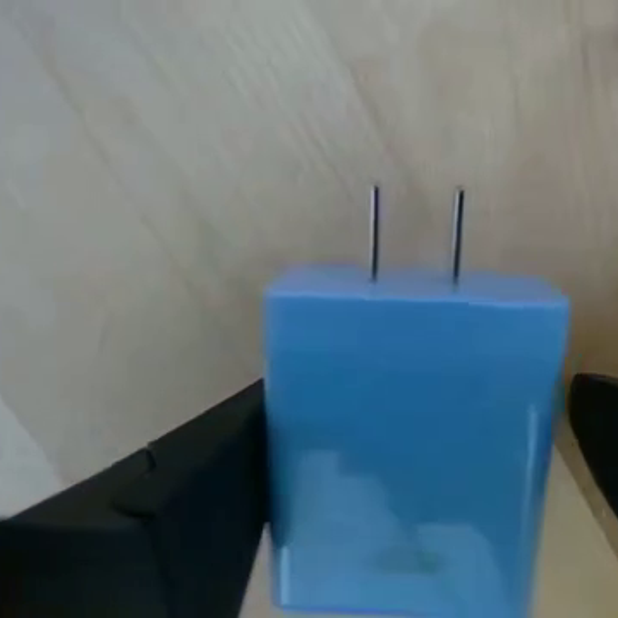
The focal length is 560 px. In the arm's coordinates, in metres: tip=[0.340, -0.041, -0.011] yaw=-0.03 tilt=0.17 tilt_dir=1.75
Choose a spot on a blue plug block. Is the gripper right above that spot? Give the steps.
Blue plug block: at (414, 371)
Spot straight below the gripper: (436, 401)
Error right in the image ≈ -0.004 m
Error up in the image ≈ 0.015 m
Image right, in the arm's axes = (cos(yaw), sin(yaw)) = (cos(-0.03), sin(-0.03)) = (1.000, -0.030)
Image up, in the arm's axes = (-sin(yaw), cos(yaw)) = (0.030, 1.000)
Move = error right · image right + error up · image up = -0.004 · (1.000, -0.030) + 0.015 · (0.030, 1.000) = (-0.004, 0.015) m
Target = tip + move = (0.340, -0.041) + (-0.004, 0.015) = (0.336, -0.026) m
Distance to move = √((-0.004)² + 0.015²) = 0.016 m
Lined up (within 0.02 m)? 0.016 < 0.02, so yes
